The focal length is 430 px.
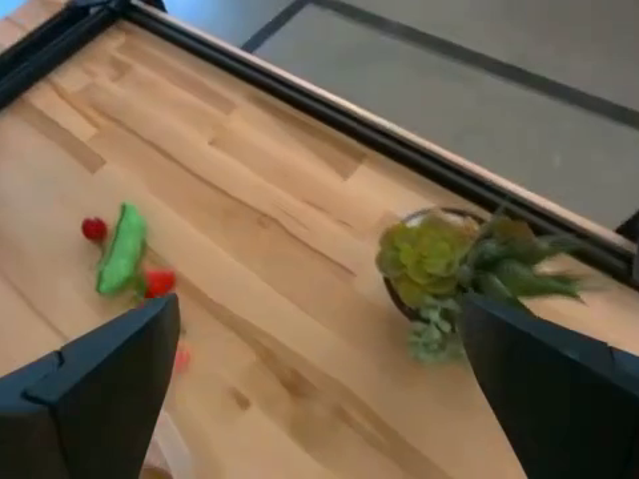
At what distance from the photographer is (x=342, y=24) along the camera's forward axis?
1980mm

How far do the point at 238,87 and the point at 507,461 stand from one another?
0.480m

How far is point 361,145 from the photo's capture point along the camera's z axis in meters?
0.481

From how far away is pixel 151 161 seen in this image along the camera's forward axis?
0.497m

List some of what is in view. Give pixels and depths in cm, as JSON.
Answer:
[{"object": "potted green plant", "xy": [453, 272], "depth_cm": 31.9}, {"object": "green pod", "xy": [121, 249], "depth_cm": 41.1}]

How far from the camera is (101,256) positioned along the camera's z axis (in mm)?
441

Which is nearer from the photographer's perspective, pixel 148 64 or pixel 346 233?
pixel 346 233

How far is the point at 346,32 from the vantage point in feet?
6.400

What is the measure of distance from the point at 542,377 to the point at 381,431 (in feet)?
0.968

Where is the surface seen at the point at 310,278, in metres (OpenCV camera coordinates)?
(-0.009, 0.037, 0.413)

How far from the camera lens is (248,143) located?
49.7 cm

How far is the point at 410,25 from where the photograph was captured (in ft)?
6.358

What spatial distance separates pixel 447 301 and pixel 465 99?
1581mm

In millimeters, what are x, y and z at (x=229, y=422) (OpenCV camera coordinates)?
(-75, 152, 358)

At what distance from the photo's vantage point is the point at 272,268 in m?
0.421

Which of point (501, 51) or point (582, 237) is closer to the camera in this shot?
point (582, 237)

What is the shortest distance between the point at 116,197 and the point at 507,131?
150.6cm

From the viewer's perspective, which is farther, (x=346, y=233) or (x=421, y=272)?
(x=346, y=233)
